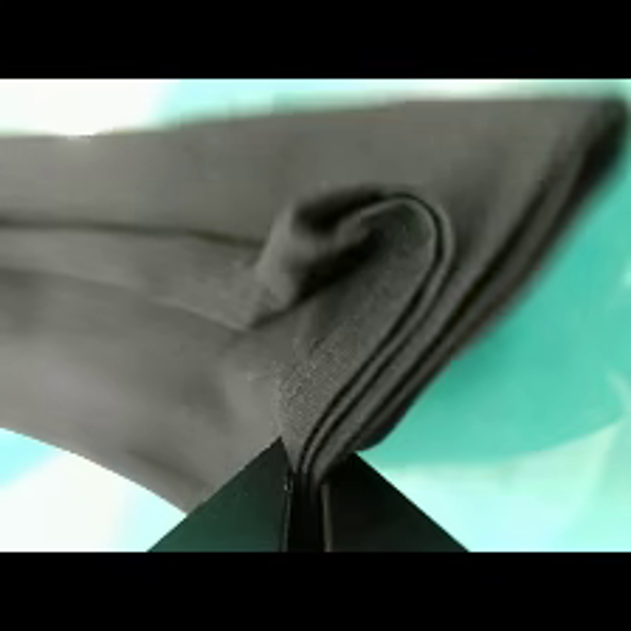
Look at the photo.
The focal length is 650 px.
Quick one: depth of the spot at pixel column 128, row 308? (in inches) around 9.8 inches
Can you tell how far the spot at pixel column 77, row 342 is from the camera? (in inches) around 10.3 inches
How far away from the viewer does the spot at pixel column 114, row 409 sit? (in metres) around 0.261 metres
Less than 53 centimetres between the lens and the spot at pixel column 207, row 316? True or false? true
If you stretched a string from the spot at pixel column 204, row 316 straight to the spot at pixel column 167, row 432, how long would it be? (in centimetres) around 5.0 centimetres
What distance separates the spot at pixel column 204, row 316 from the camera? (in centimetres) around 23.7 centimetres
